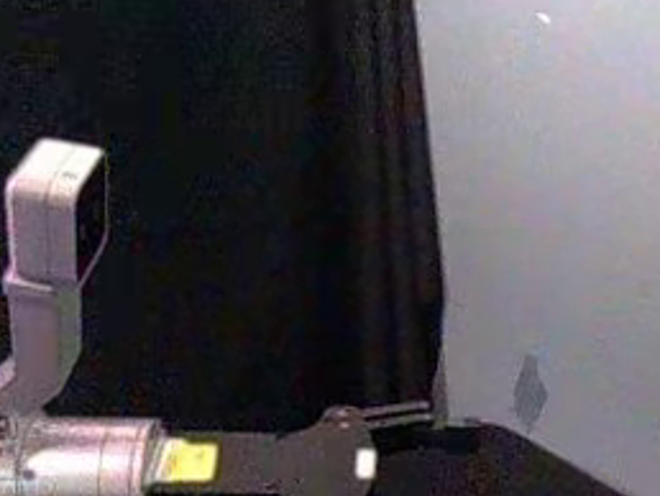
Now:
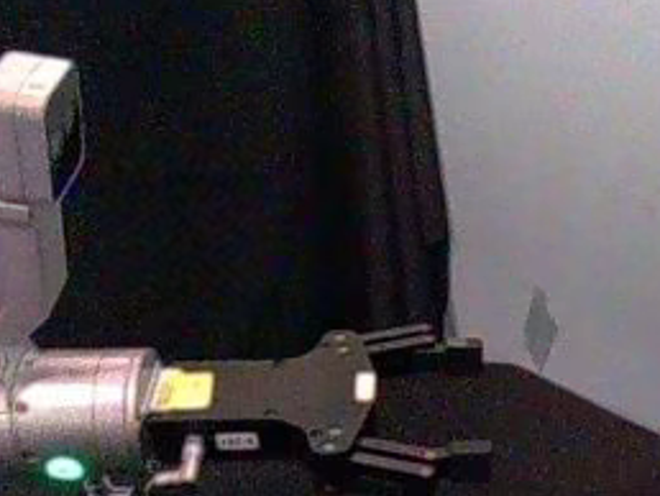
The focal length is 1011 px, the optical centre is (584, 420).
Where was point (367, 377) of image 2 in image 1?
[367, 453]
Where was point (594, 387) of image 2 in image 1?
[583, 454]
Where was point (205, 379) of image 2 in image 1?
[209, 451]
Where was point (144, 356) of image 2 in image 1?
[151, 427]
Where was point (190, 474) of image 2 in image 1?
out of view
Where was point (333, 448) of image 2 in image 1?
out of view
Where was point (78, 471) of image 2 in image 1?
out of view
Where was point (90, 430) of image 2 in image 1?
out of view
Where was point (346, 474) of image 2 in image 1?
out of view
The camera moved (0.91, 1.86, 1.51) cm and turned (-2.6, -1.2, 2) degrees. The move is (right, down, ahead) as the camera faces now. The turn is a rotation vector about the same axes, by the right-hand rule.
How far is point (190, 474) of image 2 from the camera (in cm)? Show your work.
Match in image 1: out of view, so can't triangulate
Estimated depth: about 42.6 cm
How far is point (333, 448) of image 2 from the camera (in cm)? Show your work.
Match in image 1: out of view, so can't triangulate
Estimated depth: about 43.2 cm
